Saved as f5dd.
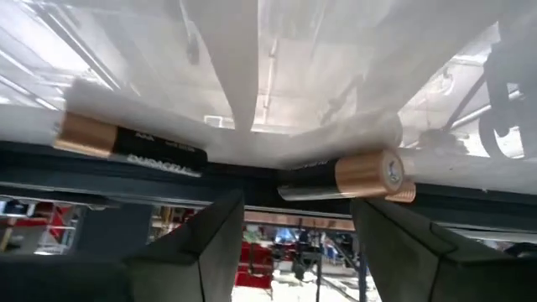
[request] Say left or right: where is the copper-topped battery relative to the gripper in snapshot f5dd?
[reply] right
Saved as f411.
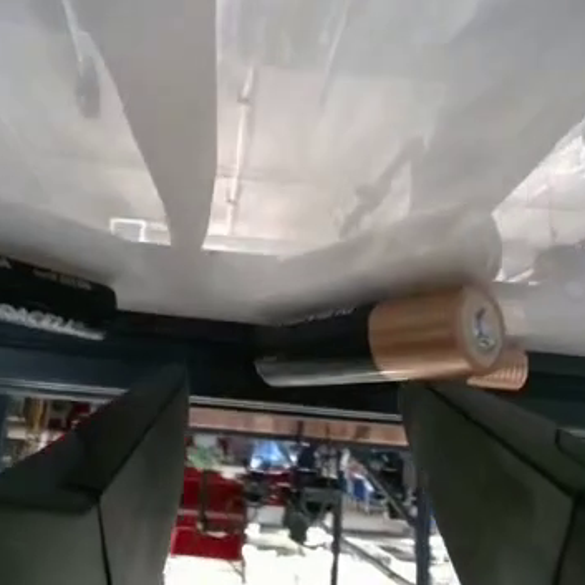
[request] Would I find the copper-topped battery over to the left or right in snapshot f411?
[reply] right
